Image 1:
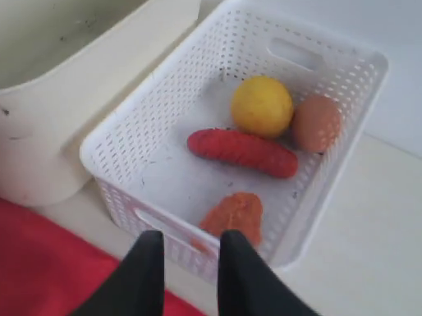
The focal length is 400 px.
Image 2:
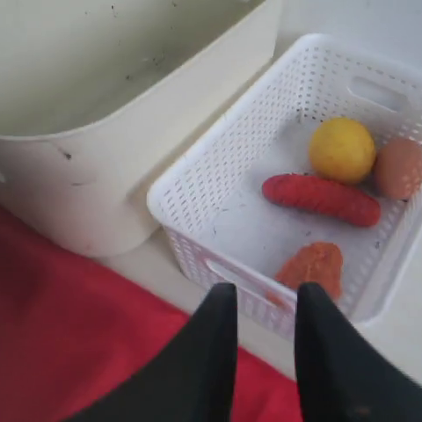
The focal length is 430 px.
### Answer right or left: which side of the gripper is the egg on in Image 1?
right

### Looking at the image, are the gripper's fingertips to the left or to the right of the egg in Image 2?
left

